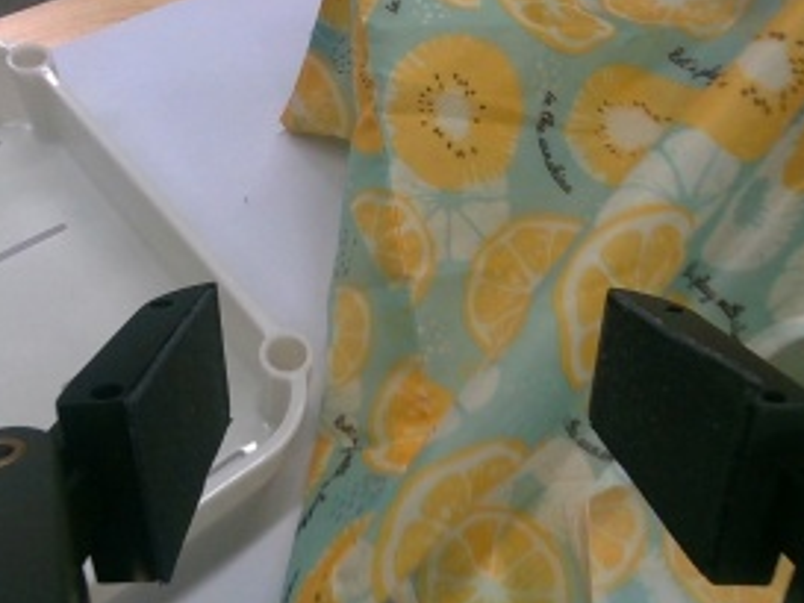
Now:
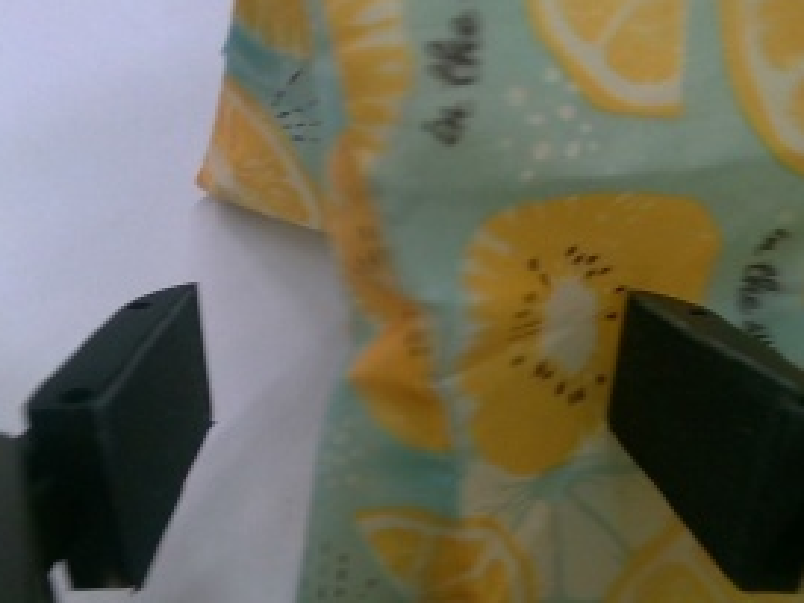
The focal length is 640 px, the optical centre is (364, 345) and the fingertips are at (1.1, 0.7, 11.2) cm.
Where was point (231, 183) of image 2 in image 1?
[301, 111]
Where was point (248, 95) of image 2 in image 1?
[319, 55]
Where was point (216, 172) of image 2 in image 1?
[294, 107]
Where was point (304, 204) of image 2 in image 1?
[339, 113]
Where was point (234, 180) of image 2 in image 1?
[303, 108]
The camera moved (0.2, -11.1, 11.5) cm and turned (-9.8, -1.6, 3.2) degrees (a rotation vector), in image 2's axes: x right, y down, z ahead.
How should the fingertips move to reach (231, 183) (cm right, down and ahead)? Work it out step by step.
In image 1: (301, 111)
Lens distortion: small
With the camera's turn undone = (301, 111) rotated by (9.8, 1.6, -3.2) degrees = (297, -18)
Disparity in y = -18 − 183 = -201 px
Pixels from centre = -18 − 345 = -363 px
Depth = (focal length × move down − pixels from centre × move ahead) / disparity = (640 × (-11.1) − (-363) × 11.5) / (-201) = (-7104 − (-4174.5)) / (-201) = -2929.5 / (-201) = 14.6 cm
Right of the camera = (x − centre x) × depth / focal length = (231 − 364) × 14.6 / 640 = -3.0 cm
Down from the camera = (y − centre y) × depth / focal length = (183 − 345) × 14.6 / 640 = -3.7 cm
Offset = (right, down, depth) − fingertips = (-3.0, -3.7, 14.6) − (1.1, 0.7, 11.2) = (-4.1, -4.4, 3.4) cm
Would the fingertips close on that exact spot? no
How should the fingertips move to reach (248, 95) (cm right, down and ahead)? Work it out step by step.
In image 1: (319, 55)
Lens distortion: small
With the camera's turn undone = (319, 55) rotated by (9.8, 1.6, -3.2) degrees = (312, -86)
Disparity in y = -86 − 95 = -181 px
Pixels from centre = -86 − 345 = -431 px
Depth = (focal length × move down − pixels from centre × move ahead) / disparity = (640 × (-11.1) − (-431) × 11.5) / (-181) = (-7104 − (-4956.5)) / (-181) = -2147.5 / (-181) = 11.9 cm
Right of the camera = (x − centre x) × depth / focal length = (248 − 364) × 11.9 / 640 = -2.2 cm
Down from the camera = (y − centre y) × depth / focal length = (95 − 345) × 11.9 / 640 = -4.6 cm
Offset = (right, down, depth) − fingertips = (-2.2, -4.6, 11.9) − (1.1, 0.7, 11.2) = (-3.3, -5.3, 0.7) cm
Would the fingertips close on that exact spot? no
